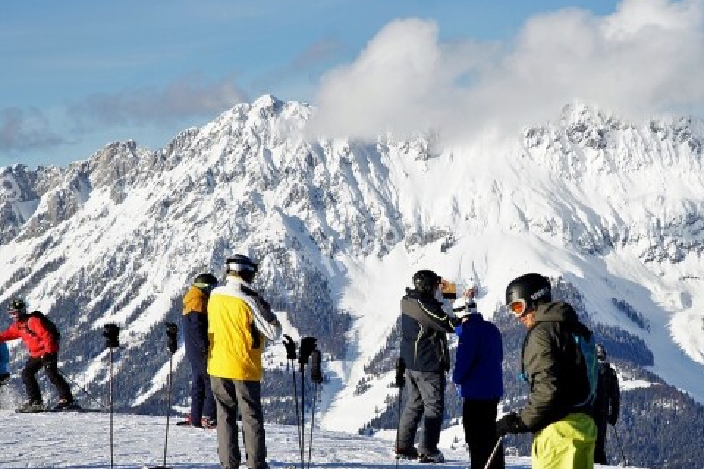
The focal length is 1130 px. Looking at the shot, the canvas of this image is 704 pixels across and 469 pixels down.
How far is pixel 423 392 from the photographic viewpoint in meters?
14.6

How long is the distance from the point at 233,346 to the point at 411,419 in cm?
368

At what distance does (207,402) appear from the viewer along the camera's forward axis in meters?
18.7

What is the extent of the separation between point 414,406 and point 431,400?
35 cm

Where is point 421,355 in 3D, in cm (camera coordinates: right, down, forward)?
(89, 156, 1446)

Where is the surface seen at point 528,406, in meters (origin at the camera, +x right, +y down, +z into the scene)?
(1.24, 1.21, 7.83)

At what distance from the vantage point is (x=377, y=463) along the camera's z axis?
15182 millimetres

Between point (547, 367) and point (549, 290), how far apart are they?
0.71 metres

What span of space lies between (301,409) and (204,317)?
470 cm

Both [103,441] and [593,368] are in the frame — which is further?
[103,441]

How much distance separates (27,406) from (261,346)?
10.8 m

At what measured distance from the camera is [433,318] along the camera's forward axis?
45.8 feet

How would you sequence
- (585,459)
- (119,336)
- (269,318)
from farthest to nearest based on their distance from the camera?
1. (119,336)
2. (269,318)
3. (585,459)

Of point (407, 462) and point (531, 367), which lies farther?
point (407, 462)

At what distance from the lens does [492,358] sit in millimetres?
14200

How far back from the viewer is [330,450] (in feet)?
54.3

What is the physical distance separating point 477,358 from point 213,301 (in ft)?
11.6

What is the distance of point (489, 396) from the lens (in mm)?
13984

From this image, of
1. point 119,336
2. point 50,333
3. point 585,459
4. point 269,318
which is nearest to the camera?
point 585,459

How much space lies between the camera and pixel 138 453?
1543 centimetres

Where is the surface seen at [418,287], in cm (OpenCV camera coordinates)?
(83, 67, 1410)

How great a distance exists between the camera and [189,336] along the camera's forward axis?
60.3 feet

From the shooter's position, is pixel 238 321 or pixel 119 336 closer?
pixel 238 321
